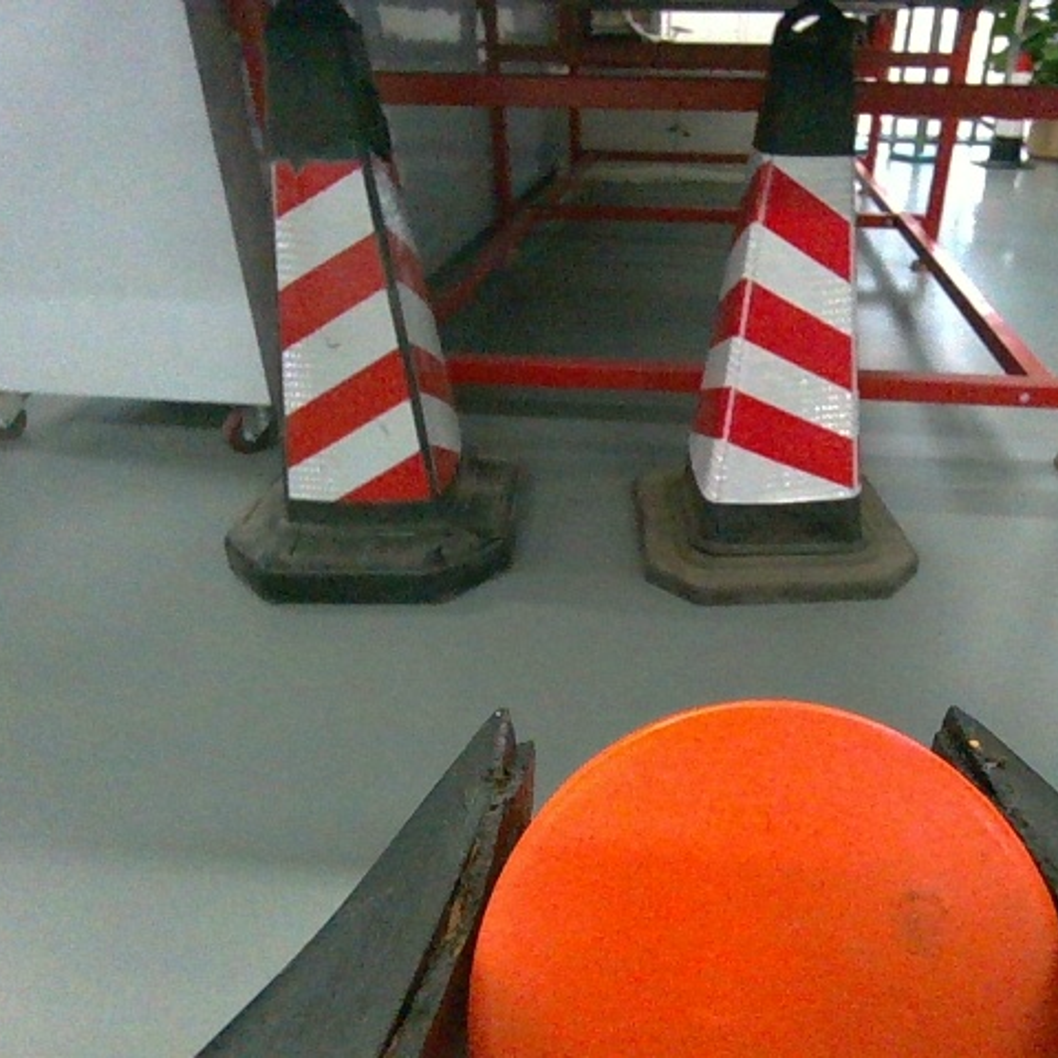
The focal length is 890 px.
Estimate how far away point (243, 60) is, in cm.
122.6
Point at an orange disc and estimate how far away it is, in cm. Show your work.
Position in the image: (763, 876)
Opposite edges: (501, 879), (1041, 879)
Size in pixels = 1041 - 501 = 540 px
Actual size ≈ 4.2 cm
Depth = focal length × actual size / size in pixels = 890 × 4.2 / 540 = 6.9 cm
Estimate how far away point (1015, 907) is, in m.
0.068
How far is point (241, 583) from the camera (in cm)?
115.4
